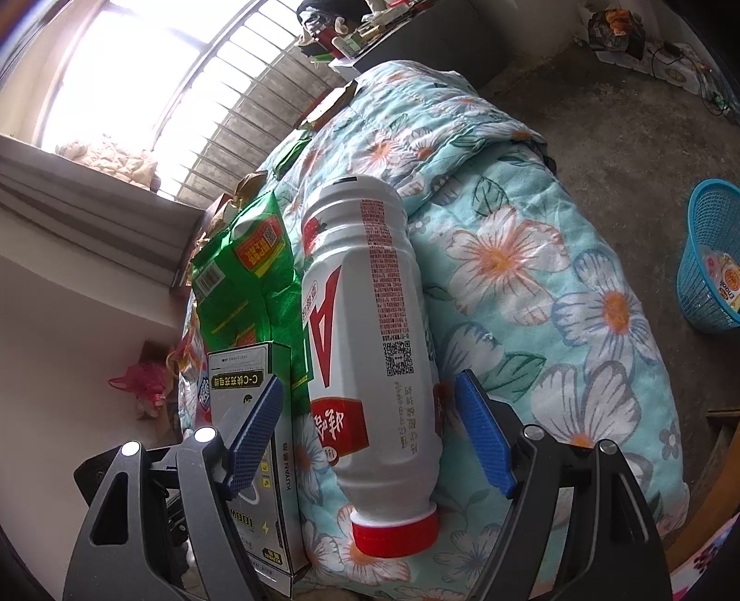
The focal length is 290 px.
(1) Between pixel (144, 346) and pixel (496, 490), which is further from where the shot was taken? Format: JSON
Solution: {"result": "pixel (144, 346)"}
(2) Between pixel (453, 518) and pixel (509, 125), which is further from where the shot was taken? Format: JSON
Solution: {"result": "pixel (509, 125)"}
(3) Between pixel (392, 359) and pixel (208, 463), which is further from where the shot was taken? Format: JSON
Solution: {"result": "pixel (392, 359)"}
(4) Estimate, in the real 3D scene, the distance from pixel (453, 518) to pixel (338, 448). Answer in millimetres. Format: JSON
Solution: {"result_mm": 68}
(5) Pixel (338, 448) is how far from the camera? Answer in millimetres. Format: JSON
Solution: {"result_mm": 105}
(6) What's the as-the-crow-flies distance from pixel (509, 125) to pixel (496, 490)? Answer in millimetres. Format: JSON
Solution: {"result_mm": 227}
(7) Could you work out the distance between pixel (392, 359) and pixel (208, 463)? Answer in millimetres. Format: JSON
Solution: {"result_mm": 78}
